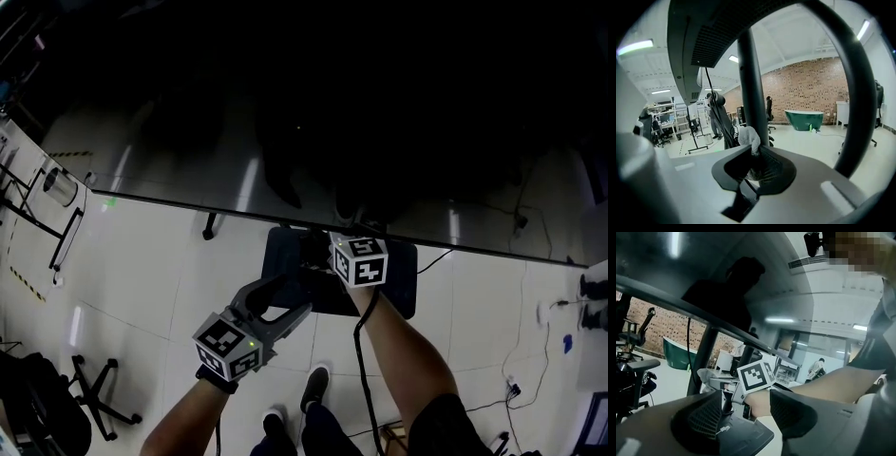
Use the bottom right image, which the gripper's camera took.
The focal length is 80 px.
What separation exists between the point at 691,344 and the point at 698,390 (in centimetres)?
272.5

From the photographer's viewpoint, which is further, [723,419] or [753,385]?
[723,419]

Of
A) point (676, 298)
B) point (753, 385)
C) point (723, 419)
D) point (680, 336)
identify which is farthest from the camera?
point (680, 336)

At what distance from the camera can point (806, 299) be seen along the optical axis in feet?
1.80

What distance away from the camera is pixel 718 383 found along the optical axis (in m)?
0.20

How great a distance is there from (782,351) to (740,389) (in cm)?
24.2

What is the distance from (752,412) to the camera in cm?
17.3

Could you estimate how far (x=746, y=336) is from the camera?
0.20 metres

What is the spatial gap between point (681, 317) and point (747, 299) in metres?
2.84

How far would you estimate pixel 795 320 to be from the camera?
16.29 inches

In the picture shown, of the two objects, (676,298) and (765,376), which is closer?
(676,298)

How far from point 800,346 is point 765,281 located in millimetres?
480

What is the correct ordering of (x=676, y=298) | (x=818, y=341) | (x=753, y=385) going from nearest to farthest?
1. (x=676, y=298)
2. (x=753, y=385)
3. (x=818, y=341)

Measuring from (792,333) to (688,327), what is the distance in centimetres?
41.0

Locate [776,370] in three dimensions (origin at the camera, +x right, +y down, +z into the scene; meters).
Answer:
(0.927, 1.189, 3.651)

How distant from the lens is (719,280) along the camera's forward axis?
12.6 cm

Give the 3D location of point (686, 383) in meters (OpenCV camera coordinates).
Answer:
(-1.436, 0.798, 1.291)

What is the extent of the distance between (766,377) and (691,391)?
0.905 ft

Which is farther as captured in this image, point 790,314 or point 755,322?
point 790,314

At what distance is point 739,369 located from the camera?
190mm

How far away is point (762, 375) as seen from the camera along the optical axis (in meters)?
0.18

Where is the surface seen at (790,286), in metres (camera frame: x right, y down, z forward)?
(0.153, -0.251, 0.325)

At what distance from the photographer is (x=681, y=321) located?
190.5 cm
